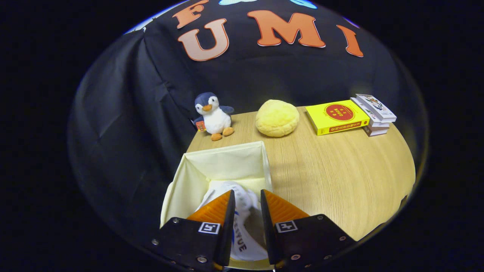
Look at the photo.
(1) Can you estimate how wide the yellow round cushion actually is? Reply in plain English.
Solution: Edge to edge, the yellow round cushion spans 14.9 centimeters.
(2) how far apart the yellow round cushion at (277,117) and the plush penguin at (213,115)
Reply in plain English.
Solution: The real-world distance between the yellow round cushion and the plush penguin is approximately 24.7 centimeters.
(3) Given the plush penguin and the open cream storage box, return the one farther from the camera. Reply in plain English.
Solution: Depth comparison of the plush penguin and the open cream storage box: the farther is the plush penguin.
